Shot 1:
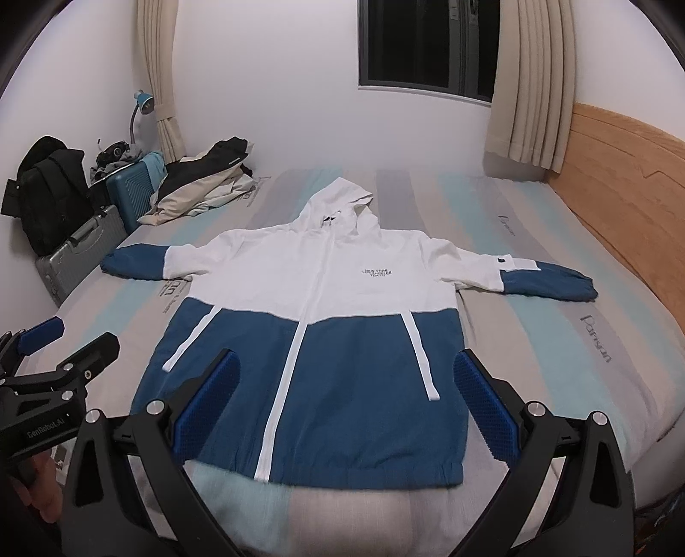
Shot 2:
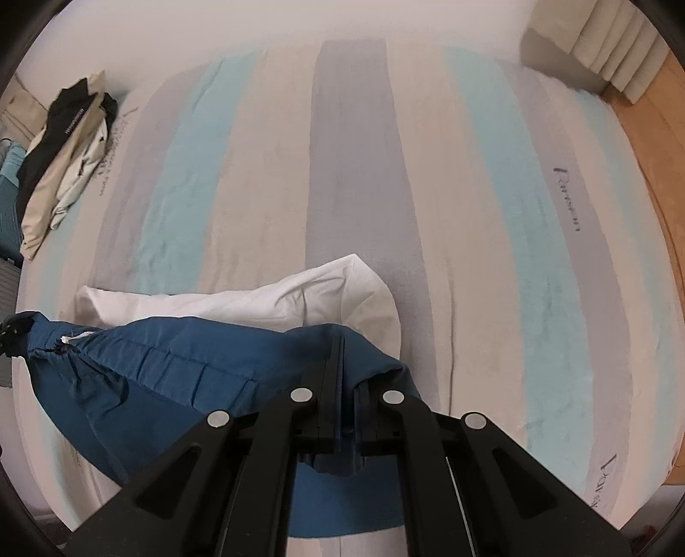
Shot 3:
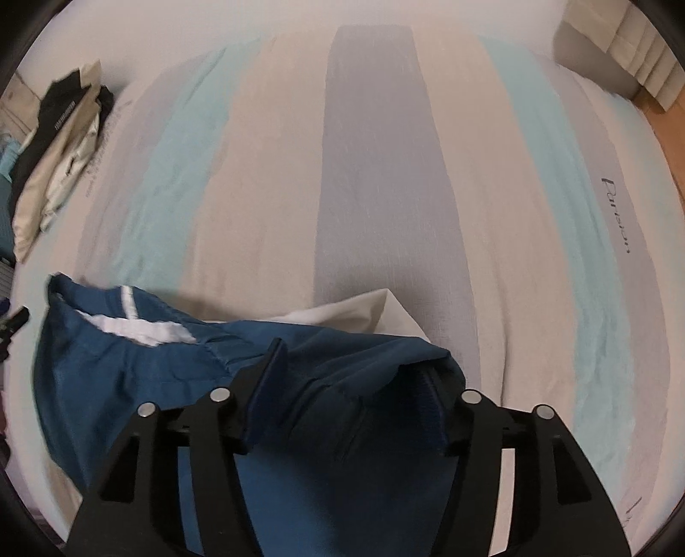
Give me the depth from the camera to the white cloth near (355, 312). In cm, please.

about 20.4 cm

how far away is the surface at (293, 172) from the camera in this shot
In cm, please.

about 25.5 cm

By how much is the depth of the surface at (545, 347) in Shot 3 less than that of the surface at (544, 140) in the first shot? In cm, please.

69.7 cm

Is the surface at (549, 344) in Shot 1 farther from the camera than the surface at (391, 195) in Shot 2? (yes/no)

yes

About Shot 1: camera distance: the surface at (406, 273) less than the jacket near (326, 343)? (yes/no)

no

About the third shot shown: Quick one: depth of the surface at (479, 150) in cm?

about 26.1 cm

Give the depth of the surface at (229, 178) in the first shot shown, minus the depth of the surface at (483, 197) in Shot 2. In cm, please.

65.7 cm

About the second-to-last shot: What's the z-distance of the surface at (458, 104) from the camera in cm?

about 37.2 cm

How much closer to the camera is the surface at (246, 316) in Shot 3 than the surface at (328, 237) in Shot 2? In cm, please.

10.1 cm

